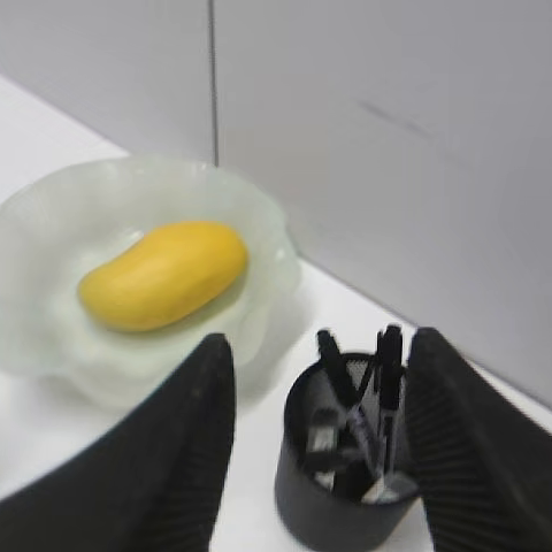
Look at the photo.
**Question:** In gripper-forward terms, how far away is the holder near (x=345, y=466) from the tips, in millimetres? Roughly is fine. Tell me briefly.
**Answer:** Still 93mm.

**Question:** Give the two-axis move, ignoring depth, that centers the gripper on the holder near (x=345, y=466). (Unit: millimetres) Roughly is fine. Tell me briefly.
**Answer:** Just 11mm to the right and 120mm down.

